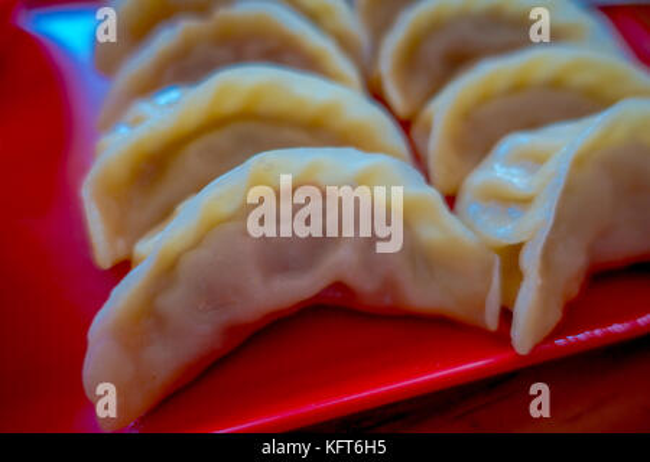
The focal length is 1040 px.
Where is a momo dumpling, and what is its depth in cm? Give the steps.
Location: (280, 270)
Edges: (90, 331), (457, 218)
Apparent span = √((457 − 90)² + (331 − 218)²) = 384 px
Real span ≈ 7.5 cm
Distance = focal length × real span ÷ apparent span = 1040 × 7.5 ÷ 384 = 20.3 cm
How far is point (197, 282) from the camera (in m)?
0.203
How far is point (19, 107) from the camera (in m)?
0.261
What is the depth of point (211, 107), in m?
0.221
